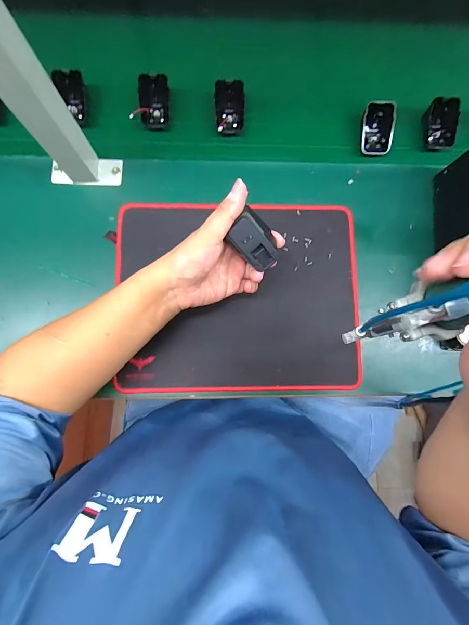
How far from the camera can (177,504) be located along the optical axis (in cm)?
25.0

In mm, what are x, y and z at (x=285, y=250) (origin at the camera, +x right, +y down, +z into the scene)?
(74, -90, 468)

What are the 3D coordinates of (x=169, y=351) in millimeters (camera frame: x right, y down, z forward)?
(-90, 53, 443)

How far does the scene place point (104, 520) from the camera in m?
0.231

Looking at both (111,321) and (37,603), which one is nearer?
(37,603)

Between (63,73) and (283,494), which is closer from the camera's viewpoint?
(283,494)

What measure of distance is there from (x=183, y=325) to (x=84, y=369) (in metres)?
0.139

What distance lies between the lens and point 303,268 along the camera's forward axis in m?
0.465

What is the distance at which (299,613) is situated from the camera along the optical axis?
0.187 m

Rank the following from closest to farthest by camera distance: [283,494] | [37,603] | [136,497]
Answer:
[37,603]
[136,497]
[283,494]

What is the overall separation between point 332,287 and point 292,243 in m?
0.086

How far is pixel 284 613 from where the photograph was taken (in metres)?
0.187

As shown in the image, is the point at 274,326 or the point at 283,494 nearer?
the point at 283,494

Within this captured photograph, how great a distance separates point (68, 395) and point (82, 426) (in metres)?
0.576

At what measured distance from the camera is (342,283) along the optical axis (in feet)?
1.529

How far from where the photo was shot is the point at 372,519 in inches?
12.23

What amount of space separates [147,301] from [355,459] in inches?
17.60

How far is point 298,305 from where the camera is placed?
0.458 meters

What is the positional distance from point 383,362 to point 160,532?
14.36 inches

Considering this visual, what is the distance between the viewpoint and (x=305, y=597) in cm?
19.5

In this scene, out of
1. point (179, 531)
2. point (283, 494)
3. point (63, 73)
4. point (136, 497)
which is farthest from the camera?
point (63, 73)

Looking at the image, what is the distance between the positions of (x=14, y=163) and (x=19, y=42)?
0.230 m

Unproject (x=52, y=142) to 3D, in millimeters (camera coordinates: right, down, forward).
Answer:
(-208, -193, 367)
